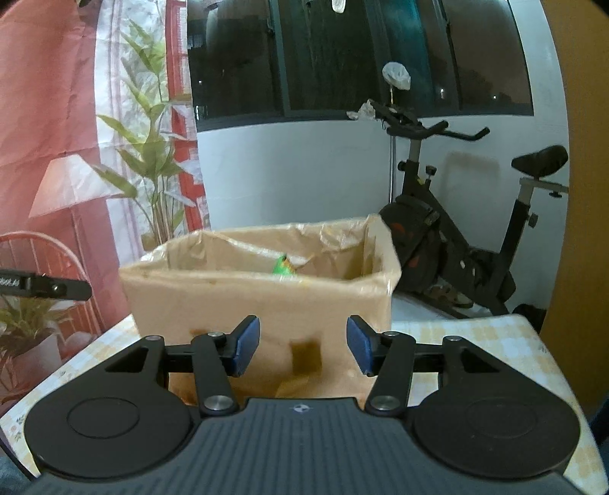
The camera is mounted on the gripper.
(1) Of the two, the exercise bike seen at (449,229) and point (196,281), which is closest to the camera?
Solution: Point (196,281).
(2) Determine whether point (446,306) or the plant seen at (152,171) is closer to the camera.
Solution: The plant seen at (152,171).
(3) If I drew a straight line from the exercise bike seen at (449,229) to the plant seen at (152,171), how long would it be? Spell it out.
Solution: Forty-five inches.
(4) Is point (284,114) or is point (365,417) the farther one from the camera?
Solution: Point (284,114).
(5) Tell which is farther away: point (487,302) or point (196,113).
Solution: Point (196,113).
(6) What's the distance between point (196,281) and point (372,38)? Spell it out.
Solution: Seventy-eight inches.
